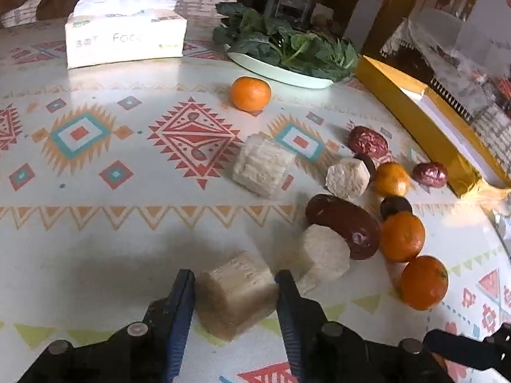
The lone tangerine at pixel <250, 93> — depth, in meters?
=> The lone tangerine at pixel <250, 93> lies at roughly 0.22 m from the camera.
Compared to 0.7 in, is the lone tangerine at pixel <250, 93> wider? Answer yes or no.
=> yes
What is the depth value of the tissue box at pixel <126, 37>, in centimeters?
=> From the lens, the tissue box at pixel <126, 37> is about 23 cm away.
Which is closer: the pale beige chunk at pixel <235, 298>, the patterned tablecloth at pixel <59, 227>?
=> In the comparison between the pale beige chunk at pixel <235, 298> and the patterned tablecloth at pixel <59, 227>, the closer to the camera is the pale beige chunk.
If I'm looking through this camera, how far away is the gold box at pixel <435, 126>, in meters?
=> The depth of the gold box at pixel <435, 126> is 0.27 m.
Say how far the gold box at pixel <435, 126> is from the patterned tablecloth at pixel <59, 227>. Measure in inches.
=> The 3D distance between the gold box at pixel <435, 126> and the patterned tablecloth at pixel <59, 227> comes to 16 in.
